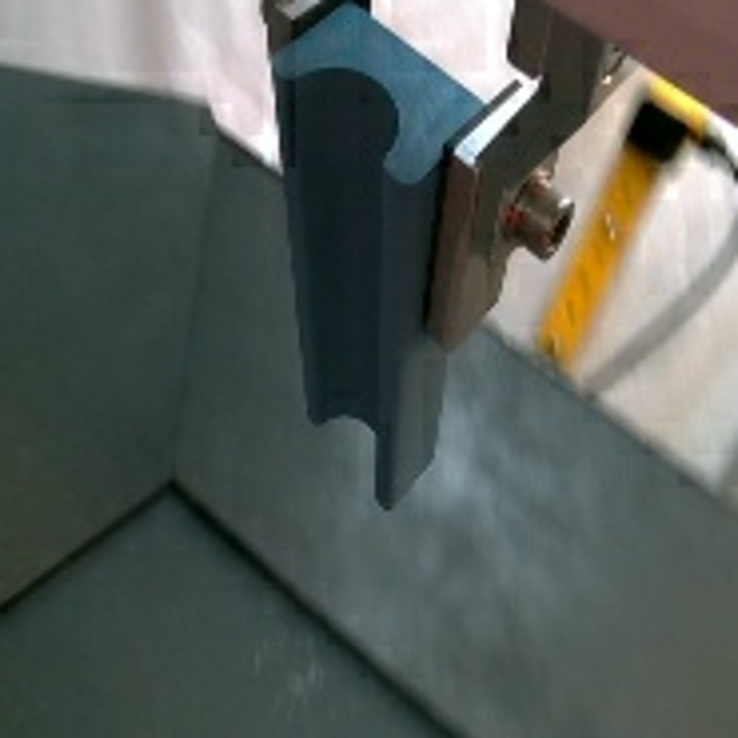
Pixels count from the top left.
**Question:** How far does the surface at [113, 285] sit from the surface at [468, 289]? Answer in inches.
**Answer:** 12.7 in

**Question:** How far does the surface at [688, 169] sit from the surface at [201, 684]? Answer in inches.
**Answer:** 18.2 in

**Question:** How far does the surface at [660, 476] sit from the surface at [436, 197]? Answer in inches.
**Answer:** 15.3 in

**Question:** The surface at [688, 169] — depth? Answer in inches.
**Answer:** 20.0 in

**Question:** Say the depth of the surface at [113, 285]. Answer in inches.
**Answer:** 15.3 in

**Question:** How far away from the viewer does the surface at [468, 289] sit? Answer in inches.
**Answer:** 4.8 in

